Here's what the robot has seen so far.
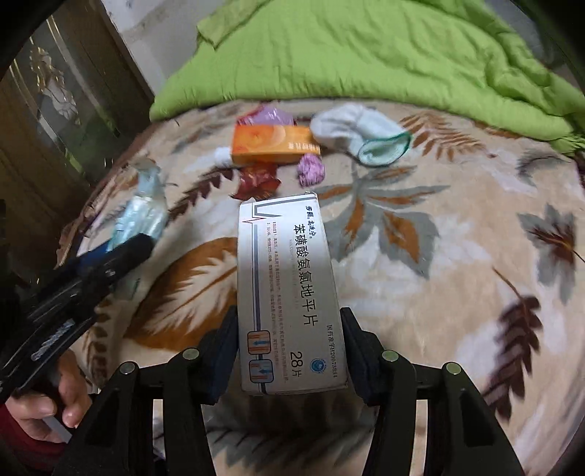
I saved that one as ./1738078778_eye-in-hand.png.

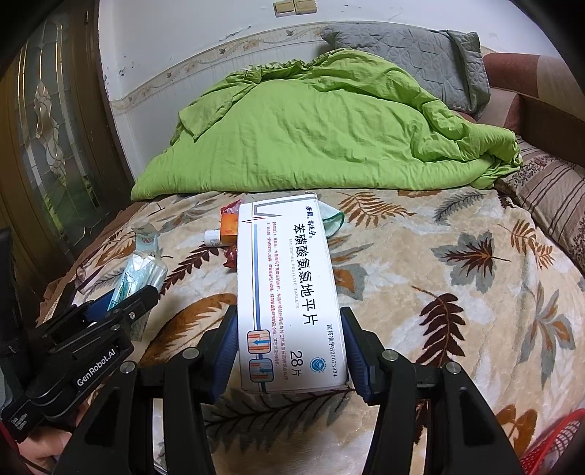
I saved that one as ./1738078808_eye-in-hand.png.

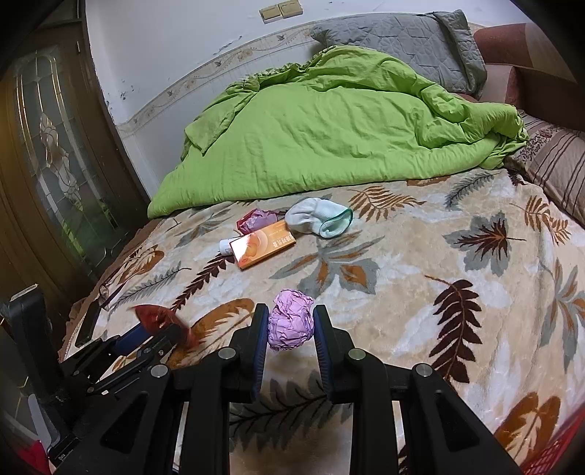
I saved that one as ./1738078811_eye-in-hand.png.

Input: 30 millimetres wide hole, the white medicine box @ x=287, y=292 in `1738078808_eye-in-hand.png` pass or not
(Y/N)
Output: N
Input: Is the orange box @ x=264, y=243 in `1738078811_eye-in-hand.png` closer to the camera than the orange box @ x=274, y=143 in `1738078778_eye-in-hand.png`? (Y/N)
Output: N
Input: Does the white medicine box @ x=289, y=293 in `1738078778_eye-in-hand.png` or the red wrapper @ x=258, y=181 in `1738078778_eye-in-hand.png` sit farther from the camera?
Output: the red wrapper
